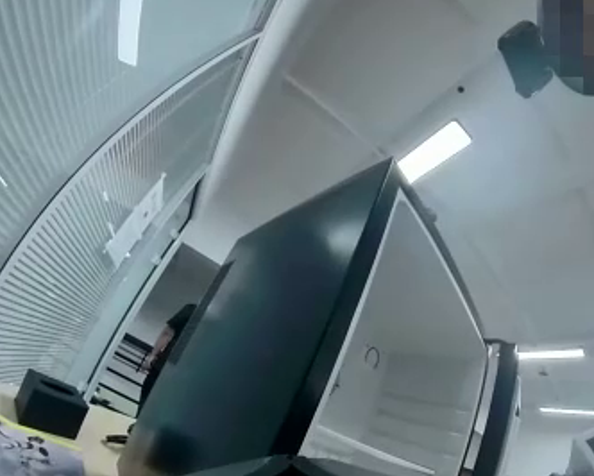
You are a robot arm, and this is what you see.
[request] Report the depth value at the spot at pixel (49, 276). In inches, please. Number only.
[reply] 28.9
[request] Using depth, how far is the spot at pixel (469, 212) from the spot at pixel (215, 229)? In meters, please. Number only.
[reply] 2.906
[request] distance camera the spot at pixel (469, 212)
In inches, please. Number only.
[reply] 111.2
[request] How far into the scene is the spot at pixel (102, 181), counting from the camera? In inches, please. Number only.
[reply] 33.7
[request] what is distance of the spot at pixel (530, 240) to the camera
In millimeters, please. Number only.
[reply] 2626
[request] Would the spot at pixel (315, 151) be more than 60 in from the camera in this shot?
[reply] Yep.
